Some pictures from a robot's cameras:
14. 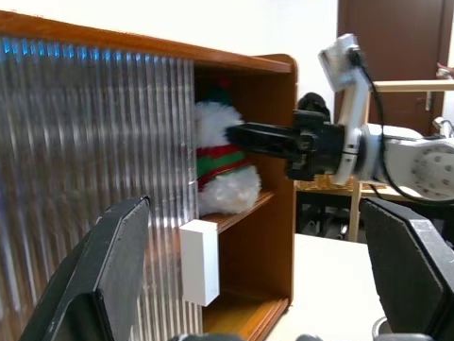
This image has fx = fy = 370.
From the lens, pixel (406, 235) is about 3.3 inches away.
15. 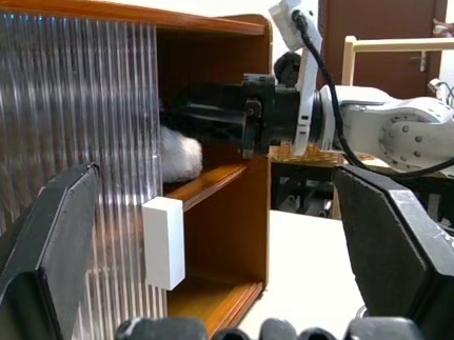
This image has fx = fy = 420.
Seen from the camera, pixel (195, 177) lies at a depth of 15.3 inches.
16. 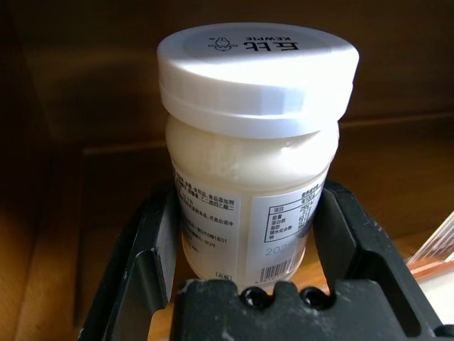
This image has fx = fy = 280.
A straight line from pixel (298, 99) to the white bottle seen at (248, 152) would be 0.7 inches long.
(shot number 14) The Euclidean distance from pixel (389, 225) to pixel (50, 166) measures 6.9 inches.
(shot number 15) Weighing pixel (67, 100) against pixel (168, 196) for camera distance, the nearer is pixel (67, 100).
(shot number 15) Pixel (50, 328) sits 2.9 inches from the camera.
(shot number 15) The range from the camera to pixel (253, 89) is 14.2 inches.
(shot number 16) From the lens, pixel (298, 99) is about 2.4 inches away.
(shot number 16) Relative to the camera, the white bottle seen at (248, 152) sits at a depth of 2.6 inches.
